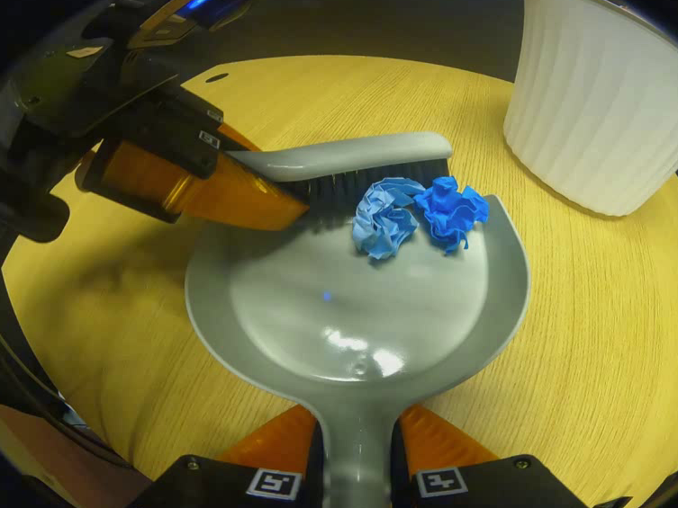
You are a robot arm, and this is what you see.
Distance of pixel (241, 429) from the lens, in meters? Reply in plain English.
Seen from the camera, pixel (241, 429) lies at a depth of 0.151 m.

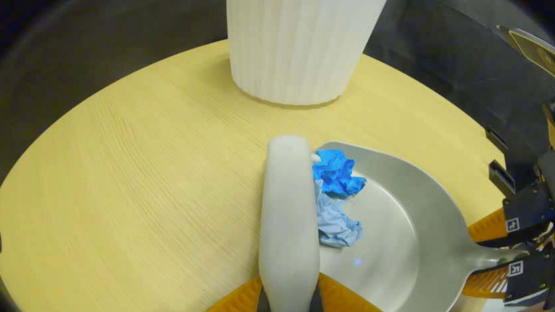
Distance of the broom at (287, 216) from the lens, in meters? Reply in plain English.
Seen from the camera, the broom at (287, 216) lies at a depth of 0.124 m.

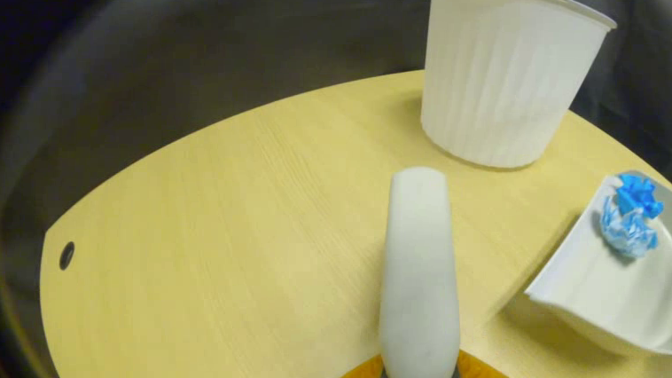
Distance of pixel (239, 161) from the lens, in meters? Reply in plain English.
Seen from the camera, pixel (239, 161) lies at a depth of 0.366 m.

